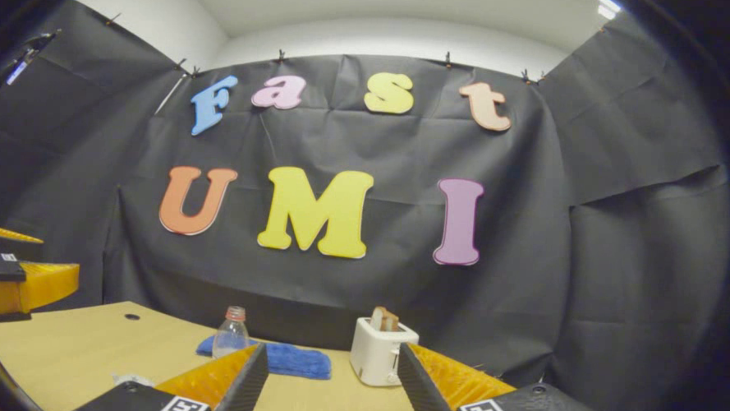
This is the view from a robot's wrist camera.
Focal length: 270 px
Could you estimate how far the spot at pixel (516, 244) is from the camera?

73.0 centimeters

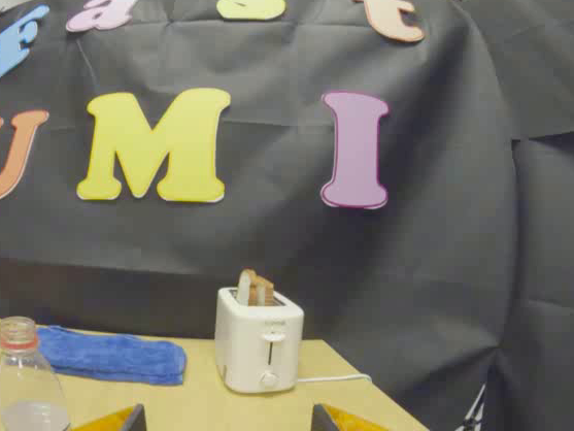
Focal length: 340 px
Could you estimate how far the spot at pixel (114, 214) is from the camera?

70.6 centimeters

